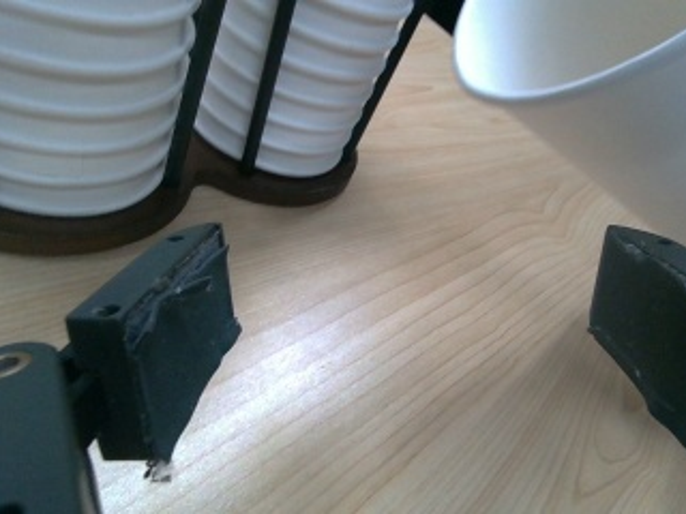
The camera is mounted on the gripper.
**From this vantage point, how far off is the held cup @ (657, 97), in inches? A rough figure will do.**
about 3 inches

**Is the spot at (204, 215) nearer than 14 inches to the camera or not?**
yes

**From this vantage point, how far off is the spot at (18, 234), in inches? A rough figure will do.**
about 7 inches

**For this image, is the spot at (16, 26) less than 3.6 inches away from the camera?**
no

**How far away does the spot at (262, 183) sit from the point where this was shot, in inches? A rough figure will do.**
about 9 inches

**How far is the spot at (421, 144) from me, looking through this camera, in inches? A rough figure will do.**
about 14 inches

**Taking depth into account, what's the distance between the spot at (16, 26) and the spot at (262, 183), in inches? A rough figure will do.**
about 5 inches

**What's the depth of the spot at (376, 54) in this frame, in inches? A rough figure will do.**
about 8 inches

